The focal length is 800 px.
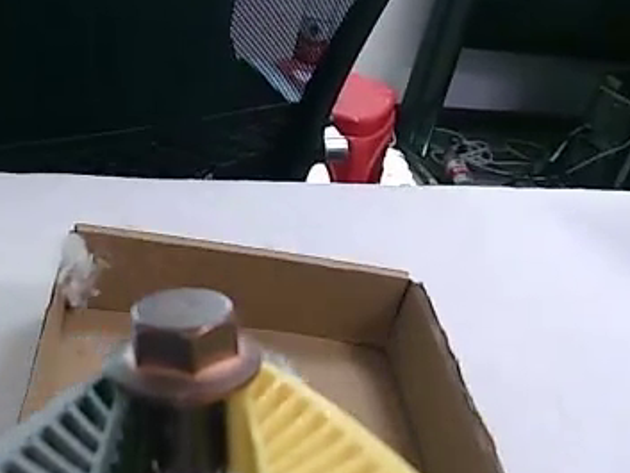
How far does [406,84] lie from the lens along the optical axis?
2.121 meters

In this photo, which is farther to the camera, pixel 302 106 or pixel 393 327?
pixel 302 106

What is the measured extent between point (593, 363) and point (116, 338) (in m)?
0.230

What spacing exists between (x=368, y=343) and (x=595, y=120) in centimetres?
187.7

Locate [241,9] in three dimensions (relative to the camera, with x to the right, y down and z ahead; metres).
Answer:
(-0.054, -0.169, 0.592)

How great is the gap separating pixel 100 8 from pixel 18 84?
82 millimetres

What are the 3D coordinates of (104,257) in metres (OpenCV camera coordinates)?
(-0.081, 0.008, 0.305)

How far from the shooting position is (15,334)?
31.4 cm

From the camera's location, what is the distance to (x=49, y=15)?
53.1cm

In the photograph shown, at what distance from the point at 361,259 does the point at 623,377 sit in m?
0.134

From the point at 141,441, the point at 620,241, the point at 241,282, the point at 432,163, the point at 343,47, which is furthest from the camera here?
the point at 432,163

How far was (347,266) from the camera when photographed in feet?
1.105

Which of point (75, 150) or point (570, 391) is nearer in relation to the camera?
point (570, 391)

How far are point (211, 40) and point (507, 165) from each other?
60.09 inches

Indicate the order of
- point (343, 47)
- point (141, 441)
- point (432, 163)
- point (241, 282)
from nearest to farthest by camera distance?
point (141, 441) → point (241, 282) → point (343, 47) → point (432, 163)

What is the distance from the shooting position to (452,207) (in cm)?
50.8

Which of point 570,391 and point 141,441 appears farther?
point 570,391

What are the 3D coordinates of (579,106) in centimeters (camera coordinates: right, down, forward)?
(70.0, -35.0, 225.2)

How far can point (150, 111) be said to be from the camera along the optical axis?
620 millimetres

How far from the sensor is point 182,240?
0.313 m

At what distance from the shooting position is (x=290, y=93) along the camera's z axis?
676mm

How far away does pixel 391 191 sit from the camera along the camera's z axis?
0.505 metres

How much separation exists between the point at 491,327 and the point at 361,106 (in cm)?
102.4
